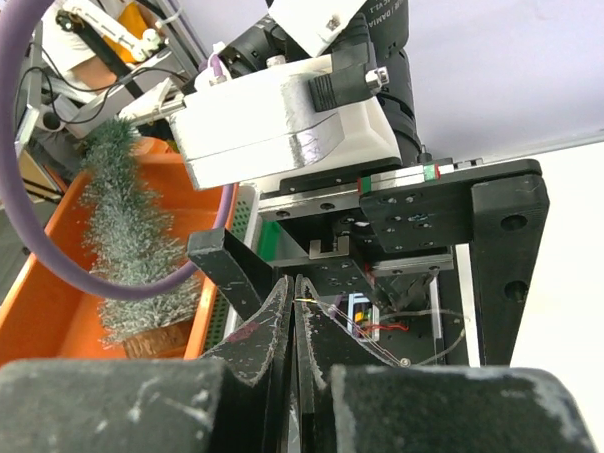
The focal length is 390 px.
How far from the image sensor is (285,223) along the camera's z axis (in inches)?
7.36

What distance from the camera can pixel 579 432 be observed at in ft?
0.101

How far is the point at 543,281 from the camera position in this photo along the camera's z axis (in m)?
0.492

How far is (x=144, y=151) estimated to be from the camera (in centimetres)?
73.8

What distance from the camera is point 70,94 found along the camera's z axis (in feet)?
1.995

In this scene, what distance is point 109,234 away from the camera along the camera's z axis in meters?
0.534

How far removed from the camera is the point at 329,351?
8.1cm

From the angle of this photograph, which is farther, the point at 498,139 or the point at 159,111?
the point at 159,111

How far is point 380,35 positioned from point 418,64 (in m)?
0.473

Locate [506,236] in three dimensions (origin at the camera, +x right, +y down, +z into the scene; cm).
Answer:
(6.8, 0.3, 12.9)

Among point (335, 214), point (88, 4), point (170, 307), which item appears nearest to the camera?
point (335, 214)

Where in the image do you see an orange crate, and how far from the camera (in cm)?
(45,300), 56.2 cm

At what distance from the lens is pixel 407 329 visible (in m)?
0.520

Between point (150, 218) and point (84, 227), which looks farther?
point (84, 227)

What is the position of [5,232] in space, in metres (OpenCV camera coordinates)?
(-2.301, 0.047, 3.024)

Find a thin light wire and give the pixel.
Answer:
(403,361)

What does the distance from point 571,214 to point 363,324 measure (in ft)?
1.059

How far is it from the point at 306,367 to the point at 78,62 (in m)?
1.349

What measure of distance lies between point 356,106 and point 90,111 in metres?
0.591
